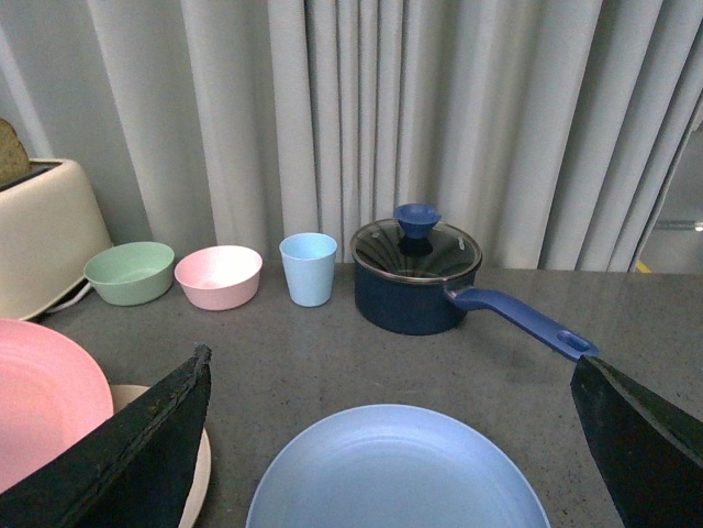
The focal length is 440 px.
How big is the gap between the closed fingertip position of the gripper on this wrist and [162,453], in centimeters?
4.9

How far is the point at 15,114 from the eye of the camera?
0.615 meters

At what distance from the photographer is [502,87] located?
58.3 cm

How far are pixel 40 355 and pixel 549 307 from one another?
61.1cm

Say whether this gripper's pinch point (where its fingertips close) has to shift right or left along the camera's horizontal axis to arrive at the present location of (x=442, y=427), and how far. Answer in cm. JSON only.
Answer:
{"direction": "right", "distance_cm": 7.5}

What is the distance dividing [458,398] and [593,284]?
0.360 meters

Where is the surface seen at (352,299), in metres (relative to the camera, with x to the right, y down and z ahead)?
(0.000, 0.044, 0.633)

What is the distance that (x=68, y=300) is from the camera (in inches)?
23.90

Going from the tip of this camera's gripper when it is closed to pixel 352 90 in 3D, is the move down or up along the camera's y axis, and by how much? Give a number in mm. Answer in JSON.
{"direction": "up", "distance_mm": 255}

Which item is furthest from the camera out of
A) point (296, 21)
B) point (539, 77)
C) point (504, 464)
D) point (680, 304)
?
point (680, 304)

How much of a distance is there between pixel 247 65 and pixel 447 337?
444 mm

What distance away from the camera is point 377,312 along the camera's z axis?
0.563m

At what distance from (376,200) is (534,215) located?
23.9 cm

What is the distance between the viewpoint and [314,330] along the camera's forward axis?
565 millimetres

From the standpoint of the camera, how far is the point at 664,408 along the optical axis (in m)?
0.078

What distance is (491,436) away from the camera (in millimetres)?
422

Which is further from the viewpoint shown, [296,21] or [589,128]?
[589,128]

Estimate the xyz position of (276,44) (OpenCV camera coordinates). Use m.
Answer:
(-0.094, -0.279, 0.541)

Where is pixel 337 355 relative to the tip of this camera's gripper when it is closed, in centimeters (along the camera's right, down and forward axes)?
(-2.5, 8.0, 42.1)

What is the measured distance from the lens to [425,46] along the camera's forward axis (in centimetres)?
54.8

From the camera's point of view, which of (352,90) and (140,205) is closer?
(352,90)

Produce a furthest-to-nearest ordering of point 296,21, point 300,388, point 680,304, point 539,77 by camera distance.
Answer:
1. point 680,304
2. point 539,77
3. point 296,21
4. point 300,388

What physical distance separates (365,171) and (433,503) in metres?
0.434

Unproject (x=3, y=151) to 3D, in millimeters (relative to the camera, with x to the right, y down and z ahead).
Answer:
(-443, -150, 551)

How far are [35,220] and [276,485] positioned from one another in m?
0.465

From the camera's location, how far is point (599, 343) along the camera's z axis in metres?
0.547

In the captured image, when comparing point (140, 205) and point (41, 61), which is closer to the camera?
point (41, 61)
